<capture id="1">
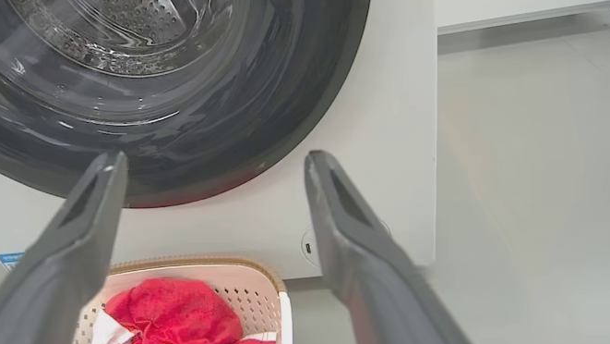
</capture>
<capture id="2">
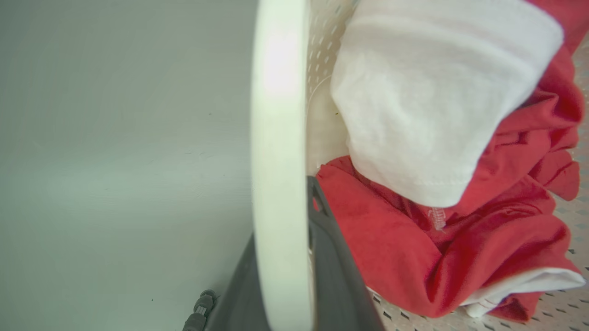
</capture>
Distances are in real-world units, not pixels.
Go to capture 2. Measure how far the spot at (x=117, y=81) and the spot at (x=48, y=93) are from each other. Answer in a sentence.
distance from the spot at (x=117, y=81) to the spot at (x=48, y=93) is roughly 10.3cm

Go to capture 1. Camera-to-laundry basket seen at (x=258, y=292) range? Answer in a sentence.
From the look of it, the laundry basket seen at (x=258, y=292) is 51.4cm from the camera.

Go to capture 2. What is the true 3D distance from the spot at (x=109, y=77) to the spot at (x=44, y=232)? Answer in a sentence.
The distance of the spot at (x=109, y=77) from the spot at (x=44, y=232) is about 24.4cm.

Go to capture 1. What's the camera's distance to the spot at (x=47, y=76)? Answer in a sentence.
The picture puts the spot at (x=47, y=76) at a depth of 46.1cm.

